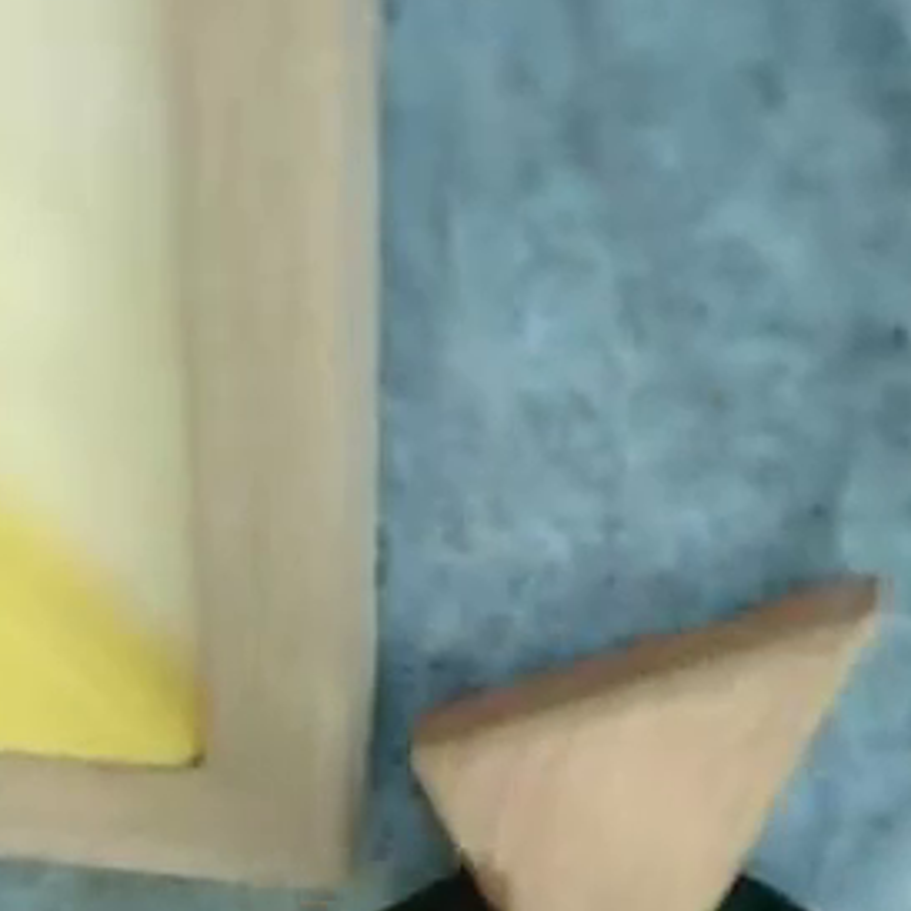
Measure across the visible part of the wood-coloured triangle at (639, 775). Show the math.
Physical size ≈ 2.1 cm
Edge pixels: (492, 691), (755, 842)
Size in the image = √((755 − 492)² + (842 − 691)²) = 303 px
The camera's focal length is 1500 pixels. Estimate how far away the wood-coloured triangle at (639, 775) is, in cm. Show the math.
Depth = focal length × physical size ÷ size in the image = 1500 × 2.1 ÷ 303 = 10.4 cm
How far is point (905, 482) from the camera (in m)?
0.10
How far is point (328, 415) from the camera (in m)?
0.10
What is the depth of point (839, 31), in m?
0.09
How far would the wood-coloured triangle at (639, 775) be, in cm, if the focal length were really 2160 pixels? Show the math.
Depth = focal length × physical size ÷ size in the image = 2160 × 2.1 ÷ 303 = 15.0 cm
